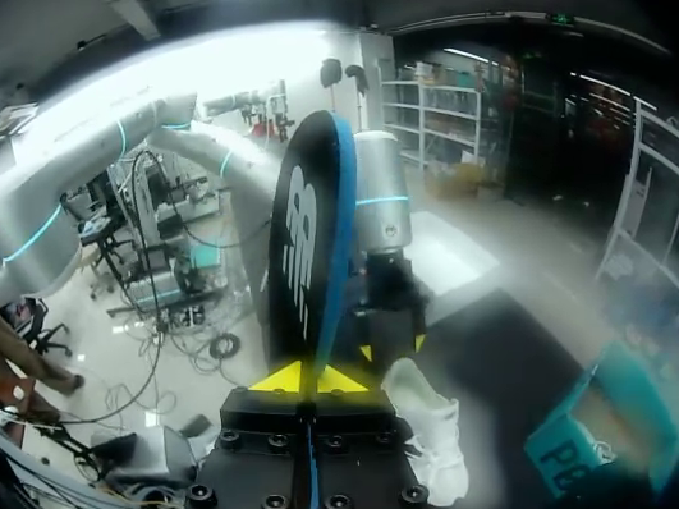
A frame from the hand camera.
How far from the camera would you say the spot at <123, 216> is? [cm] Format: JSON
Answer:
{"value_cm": 160.7}
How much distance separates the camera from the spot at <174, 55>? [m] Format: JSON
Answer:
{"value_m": 2.710}
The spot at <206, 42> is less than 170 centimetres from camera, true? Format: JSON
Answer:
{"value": false}
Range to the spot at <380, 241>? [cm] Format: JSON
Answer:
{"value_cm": 40.6}
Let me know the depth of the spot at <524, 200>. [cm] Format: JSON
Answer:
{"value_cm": 322.3}
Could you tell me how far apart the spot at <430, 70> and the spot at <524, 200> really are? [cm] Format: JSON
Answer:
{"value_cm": 236.8}
